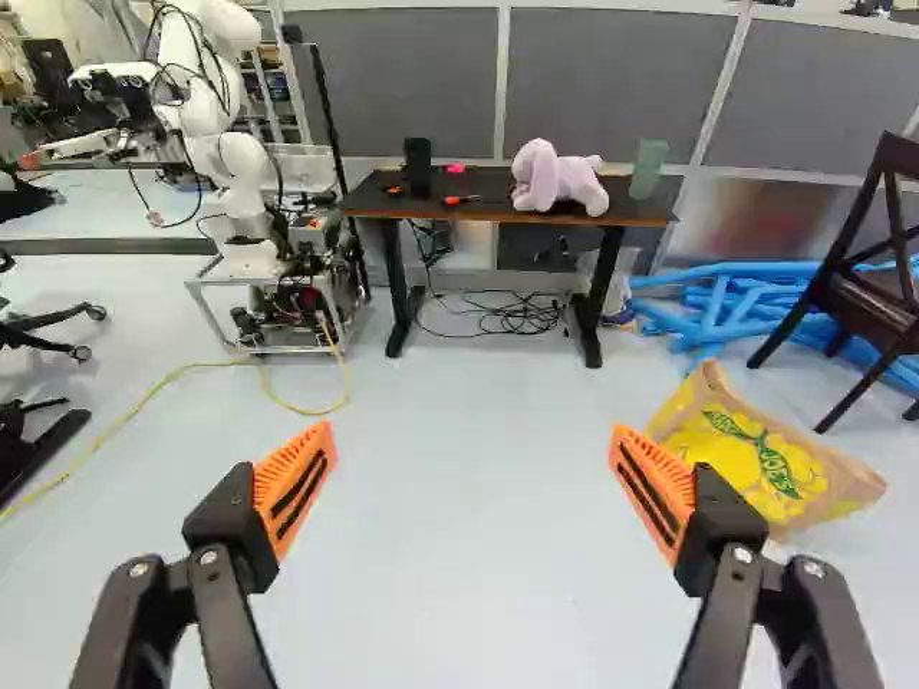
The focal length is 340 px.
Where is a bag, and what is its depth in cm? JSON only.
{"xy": [776, 467], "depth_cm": 92.1}
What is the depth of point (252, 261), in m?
1.222
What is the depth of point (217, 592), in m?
0.094
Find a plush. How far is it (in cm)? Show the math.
Pixel: (565, 178)
Endpoints: (511, 173), (600, 179)
Size in pixels = √((600 - 511)² + (179 - 173)²) = 89 px
True size ≈ 26.6 cm
Distance = focal length × true size / size in pixels = 340 × 26.6 / 89 = 101.6 cm
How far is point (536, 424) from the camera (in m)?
1.268
